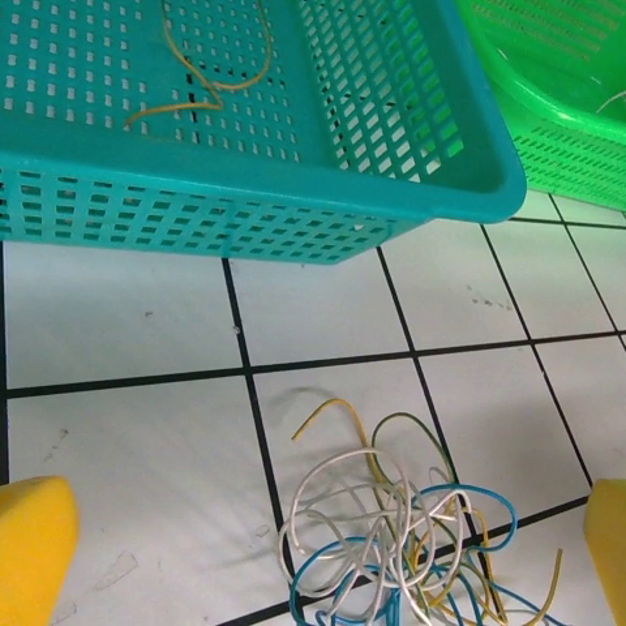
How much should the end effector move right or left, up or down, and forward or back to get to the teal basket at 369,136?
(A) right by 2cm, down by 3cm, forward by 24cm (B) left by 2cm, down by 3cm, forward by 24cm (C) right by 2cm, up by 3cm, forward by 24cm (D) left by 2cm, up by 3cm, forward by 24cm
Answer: C
